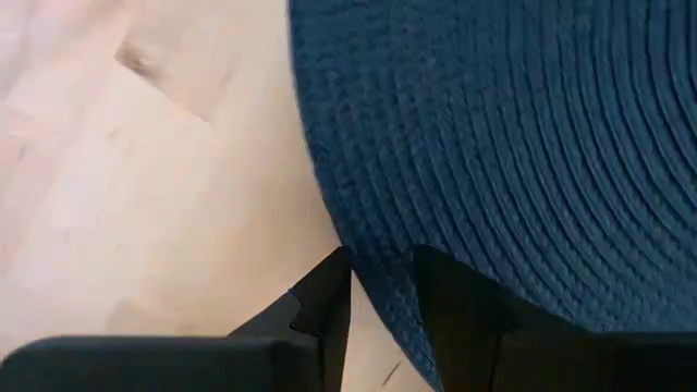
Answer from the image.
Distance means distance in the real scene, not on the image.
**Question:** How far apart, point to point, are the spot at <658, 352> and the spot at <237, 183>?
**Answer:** About 119 millimeters

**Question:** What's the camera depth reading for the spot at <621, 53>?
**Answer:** About 107 millimeters

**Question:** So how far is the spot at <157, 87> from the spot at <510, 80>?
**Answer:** About 118 millimeters

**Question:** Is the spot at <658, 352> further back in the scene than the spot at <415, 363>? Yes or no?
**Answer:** No

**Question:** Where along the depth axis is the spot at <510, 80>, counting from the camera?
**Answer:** About 110 millimeters

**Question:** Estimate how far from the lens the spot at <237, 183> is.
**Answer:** About 127 millimeters

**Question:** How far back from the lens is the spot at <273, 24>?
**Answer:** About 116 millimeters

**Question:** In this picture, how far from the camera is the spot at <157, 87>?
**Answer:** About 123 millimeters

